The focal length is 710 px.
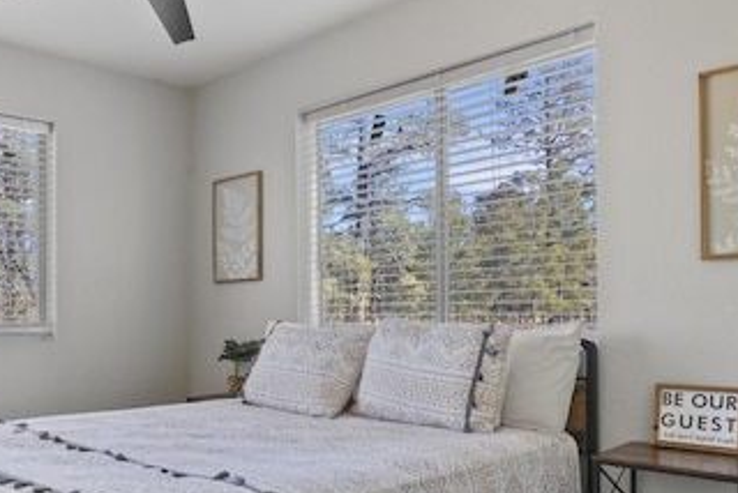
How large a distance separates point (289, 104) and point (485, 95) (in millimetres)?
1221

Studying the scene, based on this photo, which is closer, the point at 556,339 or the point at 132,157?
the point at 556,339

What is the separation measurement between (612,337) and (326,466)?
146 cm

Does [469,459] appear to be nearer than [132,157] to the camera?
Yes

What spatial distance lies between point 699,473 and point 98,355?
3162 millimetres

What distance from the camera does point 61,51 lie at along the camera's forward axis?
13.0ft

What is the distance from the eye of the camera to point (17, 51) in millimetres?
3840

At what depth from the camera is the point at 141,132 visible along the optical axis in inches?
176

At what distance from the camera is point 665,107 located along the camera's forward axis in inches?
116

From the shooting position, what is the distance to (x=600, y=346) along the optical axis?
3008 millimetres

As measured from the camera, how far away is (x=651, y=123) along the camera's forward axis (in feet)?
9.75

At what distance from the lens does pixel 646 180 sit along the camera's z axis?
2963 millimetres

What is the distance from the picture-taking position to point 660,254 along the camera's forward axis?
2898mm

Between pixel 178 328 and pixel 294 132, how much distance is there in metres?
1.51

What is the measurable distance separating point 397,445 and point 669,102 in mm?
1622

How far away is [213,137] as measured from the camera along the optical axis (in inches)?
183

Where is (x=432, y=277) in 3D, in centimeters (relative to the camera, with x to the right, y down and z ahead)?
(28, 16, 353)

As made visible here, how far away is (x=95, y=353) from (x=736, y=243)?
3.24 m

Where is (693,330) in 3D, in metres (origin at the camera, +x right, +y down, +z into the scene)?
(1.12, 0.32, 2.80)

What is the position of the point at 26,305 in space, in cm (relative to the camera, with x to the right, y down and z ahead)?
(-198, 33, 380)

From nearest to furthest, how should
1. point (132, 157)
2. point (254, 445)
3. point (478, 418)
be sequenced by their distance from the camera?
1. point (254, 445)
2. point (478, 418)
3. point (132, 157)

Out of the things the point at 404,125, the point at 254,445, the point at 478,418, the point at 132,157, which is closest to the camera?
the point at 254,445

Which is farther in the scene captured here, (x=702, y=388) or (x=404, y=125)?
(x=404, y=125)
